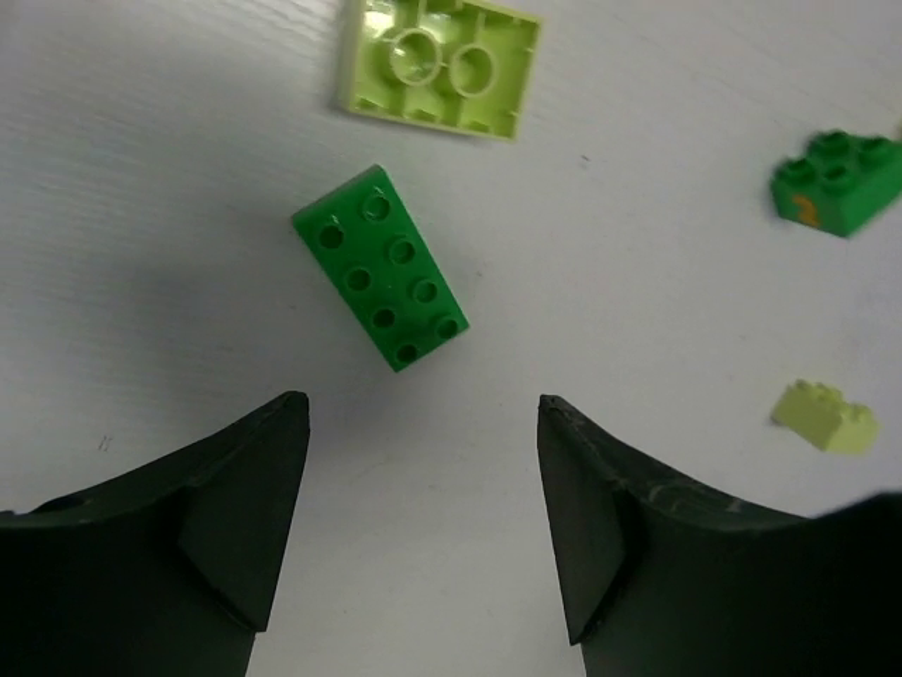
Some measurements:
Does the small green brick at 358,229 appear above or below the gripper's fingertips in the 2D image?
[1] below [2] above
[2]
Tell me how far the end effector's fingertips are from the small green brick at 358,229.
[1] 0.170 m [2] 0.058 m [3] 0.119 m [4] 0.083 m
[2]
